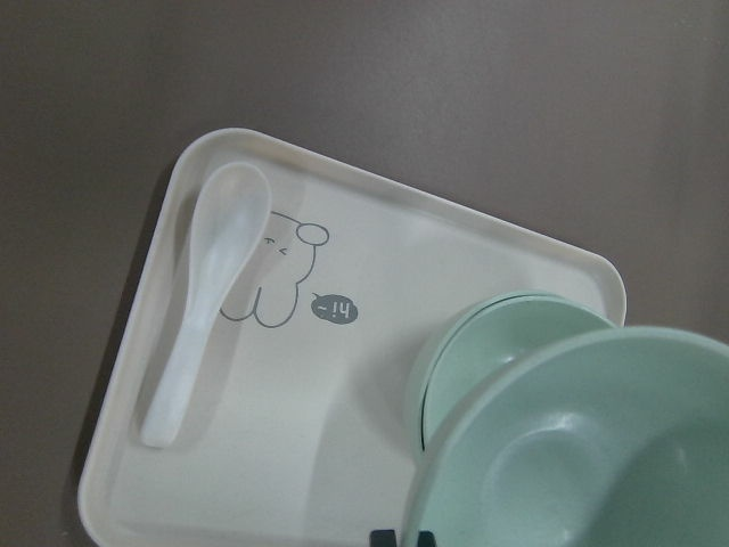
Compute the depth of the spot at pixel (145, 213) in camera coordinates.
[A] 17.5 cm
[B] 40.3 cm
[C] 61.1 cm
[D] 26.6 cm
[D] 26.6 cm
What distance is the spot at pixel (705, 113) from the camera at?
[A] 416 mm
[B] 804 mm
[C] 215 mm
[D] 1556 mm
[A] 416 mm
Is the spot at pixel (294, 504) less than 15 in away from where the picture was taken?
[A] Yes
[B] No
[A] Yes
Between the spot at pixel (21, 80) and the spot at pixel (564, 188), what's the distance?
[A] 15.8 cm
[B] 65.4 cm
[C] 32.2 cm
[C] 32.2 cm
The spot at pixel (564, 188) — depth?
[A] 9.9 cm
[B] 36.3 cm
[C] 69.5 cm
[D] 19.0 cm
[B] 36.3 cm
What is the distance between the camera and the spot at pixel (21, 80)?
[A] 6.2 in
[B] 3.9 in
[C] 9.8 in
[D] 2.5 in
[C] 9.8 in
